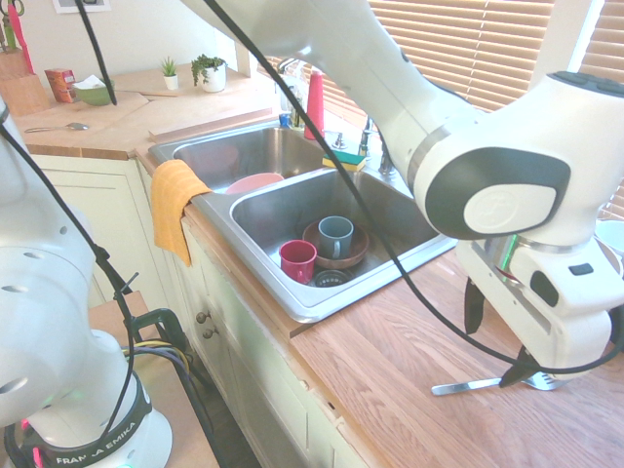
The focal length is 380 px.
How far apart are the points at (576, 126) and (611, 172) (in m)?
0.051
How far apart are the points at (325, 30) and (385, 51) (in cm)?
10.9
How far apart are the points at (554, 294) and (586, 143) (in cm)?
12.9
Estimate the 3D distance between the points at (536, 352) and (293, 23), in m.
0.377
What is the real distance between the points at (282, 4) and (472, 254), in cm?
37.4
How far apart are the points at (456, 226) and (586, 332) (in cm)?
15.3
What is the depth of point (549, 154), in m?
0.285
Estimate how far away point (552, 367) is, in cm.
36.8
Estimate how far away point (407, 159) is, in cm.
35.3
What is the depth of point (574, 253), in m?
0.342
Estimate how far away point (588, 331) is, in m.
0.331
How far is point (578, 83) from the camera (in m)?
0.281
